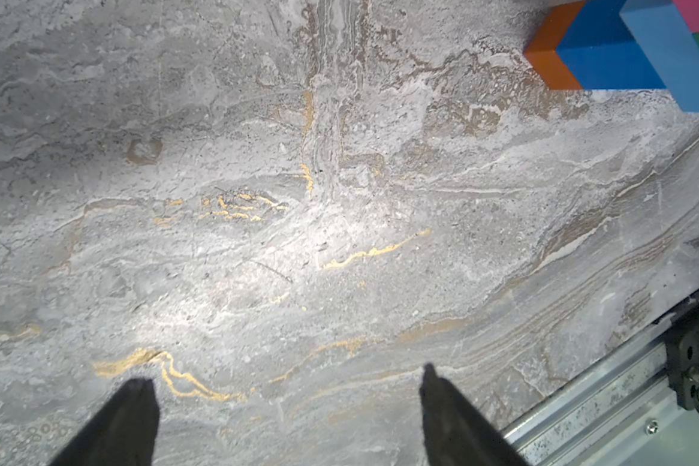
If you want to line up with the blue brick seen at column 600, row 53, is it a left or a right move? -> Right.
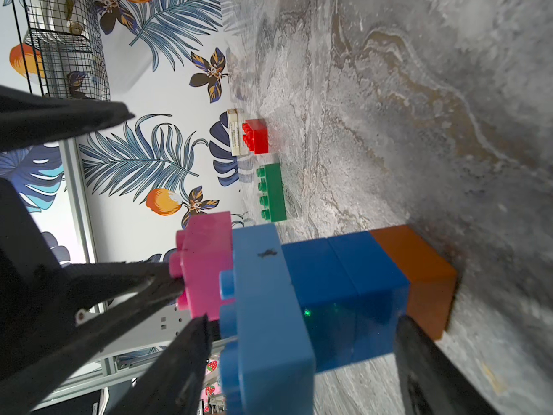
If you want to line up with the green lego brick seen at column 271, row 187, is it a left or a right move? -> Left.
